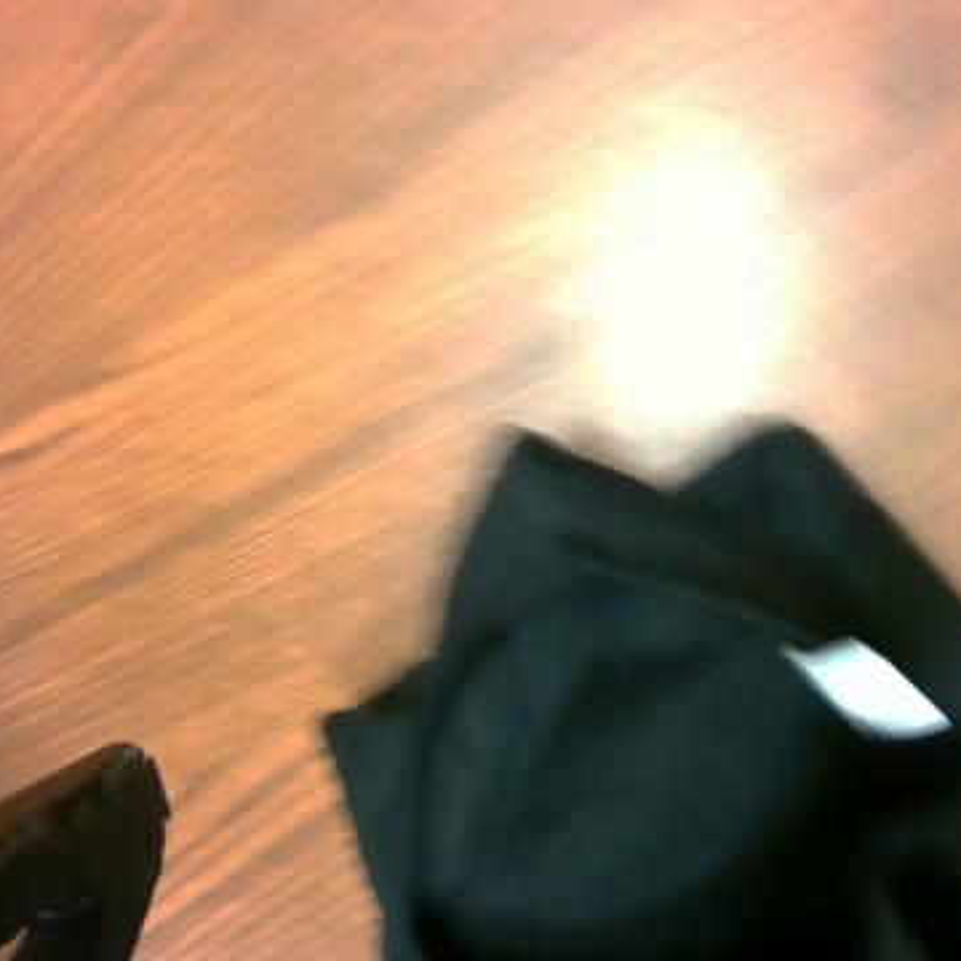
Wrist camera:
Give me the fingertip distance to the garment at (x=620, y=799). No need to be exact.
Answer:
Around 24 centimetres
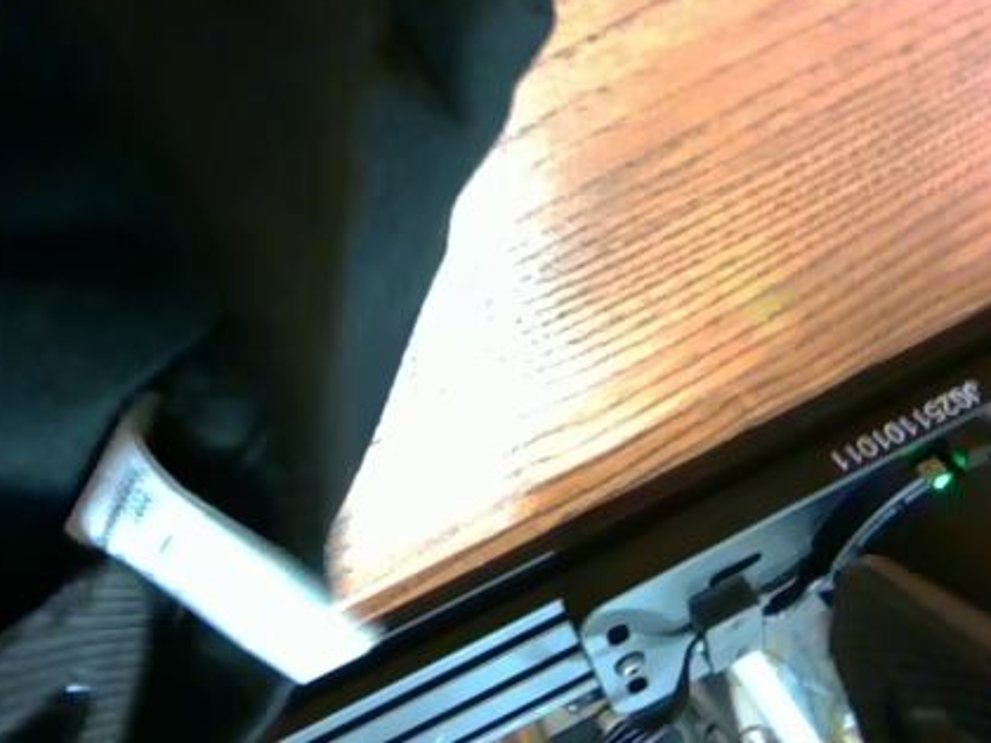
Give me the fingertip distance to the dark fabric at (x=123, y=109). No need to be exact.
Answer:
Around 8 centimetres
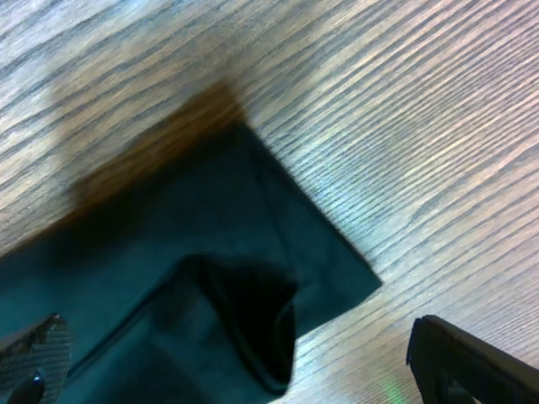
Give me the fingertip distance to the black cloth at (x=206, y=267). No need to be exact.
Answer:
Around 8 centimetres
